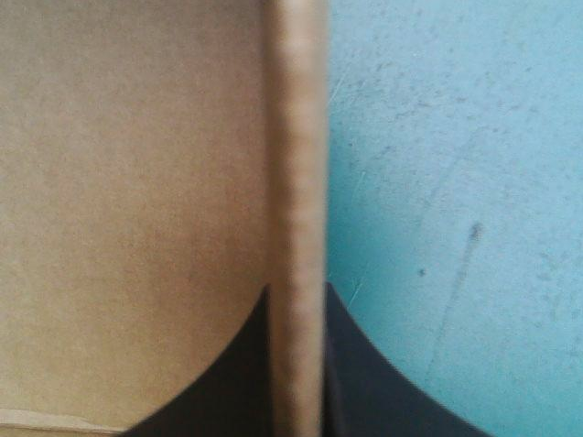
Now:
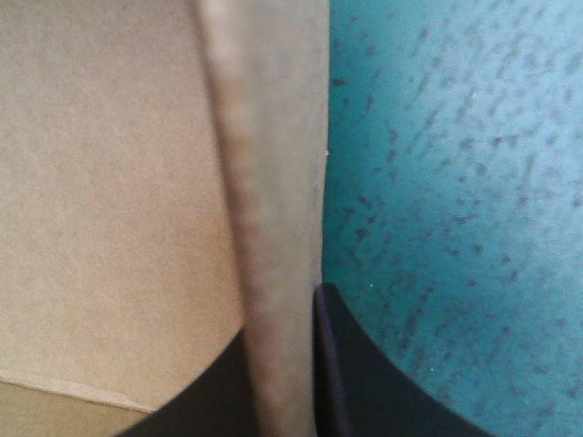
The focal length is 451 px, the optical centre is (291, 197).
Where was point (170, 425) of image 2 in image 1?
on the gripper
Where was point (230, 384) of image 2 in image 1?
on the gripper
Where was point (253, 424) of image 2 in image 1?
on the gripper
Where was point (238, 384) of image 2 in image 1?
on the gripper
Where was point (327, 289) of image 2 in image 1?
on the gripper
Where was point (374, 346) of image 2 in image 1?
on the gripper
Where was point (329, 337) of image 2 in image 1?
on the gripper
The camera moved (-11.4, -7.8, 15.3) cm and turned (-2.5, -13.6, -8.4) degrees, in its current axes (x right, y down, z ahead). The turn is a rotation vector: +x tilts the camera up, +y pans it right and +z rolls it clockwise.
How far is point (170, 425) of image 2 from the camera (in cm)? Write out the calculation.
In image 1: it moves with the camera, so can't triangulate
Estimated depth ≈ 6.1 cm
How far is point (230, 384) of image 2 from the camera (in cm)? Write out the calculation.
In image 1: it moves with the camera, so can't triangulate
Estimated depth ≈ 7.4 cm
